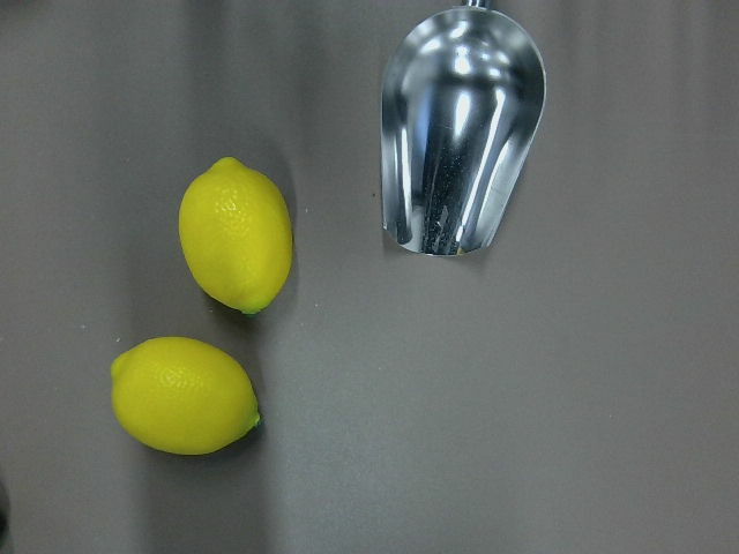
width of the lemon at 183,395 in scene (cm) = 8.2
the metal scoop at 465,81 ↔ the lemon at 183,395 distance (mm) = 248
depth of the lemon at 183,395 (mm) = 308
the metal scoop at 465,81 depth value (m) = 0.318
